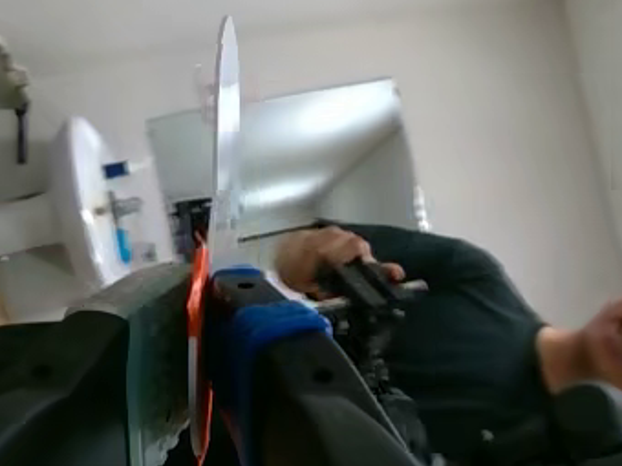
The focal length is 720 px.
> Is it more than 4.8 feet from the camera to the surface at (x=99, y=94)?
yes
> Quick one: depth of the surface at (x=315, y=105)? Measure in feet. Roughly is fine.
8 feet
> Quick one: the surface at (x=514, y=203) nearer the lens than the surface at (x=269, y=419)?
no
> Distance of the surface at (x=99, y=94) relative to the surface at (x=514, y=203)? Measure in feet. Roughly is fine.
5 feet
